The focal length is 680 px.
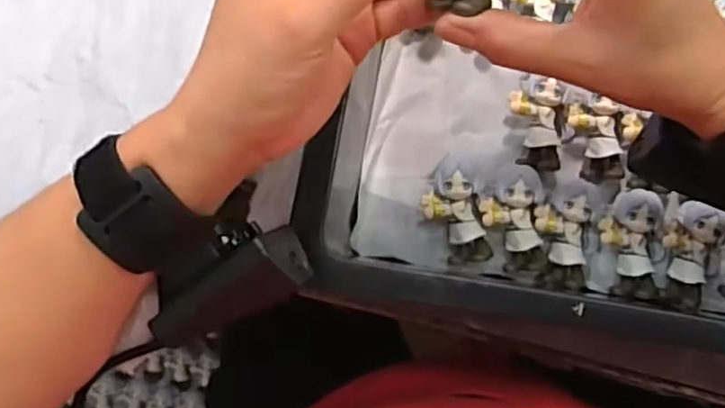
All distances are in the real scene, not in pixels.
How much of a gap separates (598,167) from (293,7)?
233 millimetres

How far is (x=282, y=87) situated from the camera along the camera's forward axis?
0.24 meters

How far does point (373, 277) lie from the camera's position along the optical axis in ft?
1.06

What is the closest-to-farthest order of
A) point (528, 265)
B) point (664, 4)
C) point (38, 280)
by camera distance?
point (664, 4)
point (38, 280)
point (528, 265)

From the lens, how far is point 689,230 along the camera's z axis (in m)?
0.37

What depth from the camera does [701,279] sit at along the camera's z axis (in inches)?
14.15

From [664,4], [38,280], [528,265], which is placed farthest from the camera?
[528,265]

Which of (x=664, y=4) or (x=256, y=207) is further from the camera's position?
(x=256, y=207)

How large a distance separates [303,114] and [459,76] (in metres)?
0.17

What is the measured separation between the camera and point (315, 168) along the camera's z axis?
325 mm

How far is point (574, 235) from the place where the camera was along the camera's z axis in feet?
1.22

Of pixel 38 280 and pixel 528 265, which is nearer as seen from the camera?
pixel 38 280

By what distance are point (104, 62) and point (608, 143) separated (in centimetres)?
28.2

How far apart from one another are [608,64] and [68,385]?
26.1cm

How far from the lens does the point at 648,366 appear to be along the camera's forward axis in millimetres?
385

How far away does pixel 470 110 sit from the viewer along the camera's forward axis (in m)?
0.40

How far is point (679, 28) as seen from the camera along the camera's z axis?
0.795ft

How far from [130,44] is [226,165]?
0.16 meters

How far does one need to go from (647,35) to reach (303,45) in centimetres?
12.5

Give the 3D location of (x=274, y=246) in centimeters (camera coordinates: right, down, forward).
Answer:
(-3.4, 1.8, 28.7)

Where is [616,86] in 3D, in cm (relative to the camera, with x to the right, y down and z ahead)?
(9.9, -4.6, 25.2)

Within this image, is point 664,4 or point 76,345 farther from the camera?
point 76,345

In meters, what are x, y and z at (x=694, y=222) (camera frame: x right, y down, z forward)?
(0.191, 0.010, 0.365)
